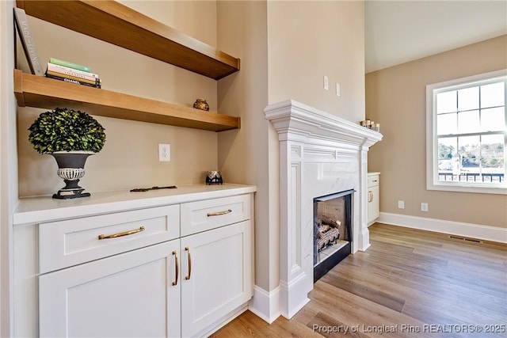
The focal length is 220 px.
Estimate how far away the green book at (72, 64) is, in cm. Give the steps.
Edges: (49, 60), (91, 70)
Real span ~ 20.1 cm
Apparent span = sqrt((91 - 49)**2 + (70 - 60)**2) = 43 px
Depth = focal length * real span / apparent span = 220 * 20.1 / 43 = 102.8 cm
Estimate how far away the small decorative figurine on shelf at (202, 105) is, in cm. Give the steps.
Edges: (193, 104), (209, 107)
Real span ~ 11.9 cm
Apparent span = sqrt((209 - 193)**2 + (107 - 104)**2) = 16 px
Depth = focal length * real span / apparent span = 220 * 11.9 / 16 = 163.6 cm
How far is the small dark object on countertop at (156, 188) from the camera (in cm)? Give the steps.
Edges: (129, 191), (176, 186)
Real span ~ 29.8 cm
Apparent span = sqrt((176 - 129)**2 + (191 - 186)**2) = 47 px
Depth = focal length * real span / apparent span = 220 * 29.8 / 47 = 139.5 cm
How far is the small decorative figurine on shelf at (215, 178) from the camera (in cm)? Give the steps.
Edges: (205, 178), (222, 178)
Real span ~ 13.1 cm
Apparent span = 222 - 205 = 17 px
Depth = focal length * real span / apparent span = 220 * 13.1 / 17 = 169.5 cm
